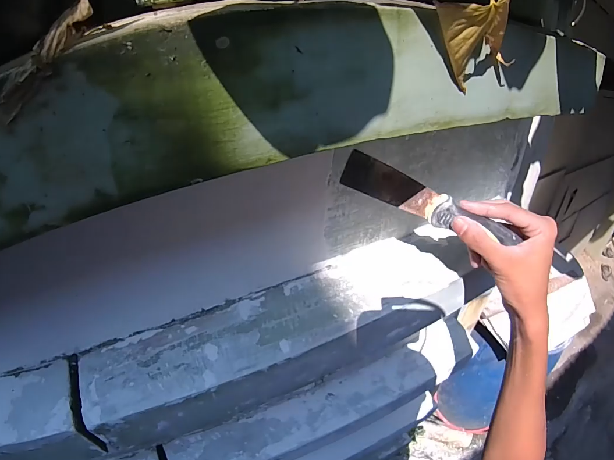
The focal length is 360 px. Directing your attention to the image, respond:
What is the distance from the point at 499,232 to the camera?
11.62 inches

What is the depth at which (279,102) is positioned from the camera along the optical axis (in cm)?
15.5

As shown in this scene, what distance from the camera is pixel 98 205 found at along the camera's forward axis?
0.14 meters

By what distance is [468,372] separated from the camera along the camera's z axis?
1.11 m

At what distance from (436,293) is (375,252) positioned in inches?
3.42

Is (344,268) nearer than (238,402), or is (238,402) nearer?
(238,402)

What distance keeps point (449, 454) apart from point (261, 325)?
4.971ft

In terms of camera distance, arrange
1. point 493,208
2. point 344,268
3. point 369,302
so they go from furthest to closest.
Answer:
point 344,268, point 369,302, point 493,208

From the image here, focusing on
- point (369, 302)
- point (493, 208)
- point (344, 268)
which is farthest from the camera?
point (344, 268)

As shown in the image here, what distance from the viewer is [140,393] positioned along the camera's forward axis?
26.9cm

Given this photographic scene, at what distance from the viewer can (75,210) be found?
0.438 ft

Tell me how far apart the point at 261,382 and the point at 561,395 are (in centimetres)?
203.2

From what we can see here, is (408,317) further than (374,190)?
Yes

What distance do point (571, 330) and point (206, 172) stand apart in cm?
128.1

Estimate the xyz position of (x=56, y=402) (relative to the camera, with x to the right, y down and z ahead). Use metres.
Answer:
(-0.239, 0.162, 0.249)

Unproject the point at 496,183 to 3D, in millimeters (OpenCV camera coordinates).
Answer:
(277, -71, 469)

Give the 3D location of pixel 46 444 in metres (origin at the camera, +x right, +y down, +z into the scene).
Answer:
(-0.245, 0.199, 0.224)

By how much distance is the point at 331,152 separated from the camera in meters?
0.32

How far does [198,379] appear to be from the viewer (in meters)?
0.29

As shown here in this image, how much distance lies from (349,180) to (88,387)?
31.6 cm

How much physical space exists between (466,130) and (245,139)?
0.31 meters

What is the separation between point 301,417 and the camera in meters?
0.52

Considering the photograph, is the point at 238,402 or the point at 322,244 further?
the point at 322,244
